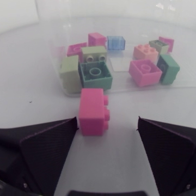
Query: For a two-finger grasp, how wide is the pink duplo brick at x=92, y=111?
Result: 0.9 inches
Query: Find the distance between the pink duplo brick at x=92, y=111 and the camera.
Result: 3.6 inches
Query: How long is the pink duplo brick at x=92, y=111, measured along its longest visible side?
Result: 1.7 inches
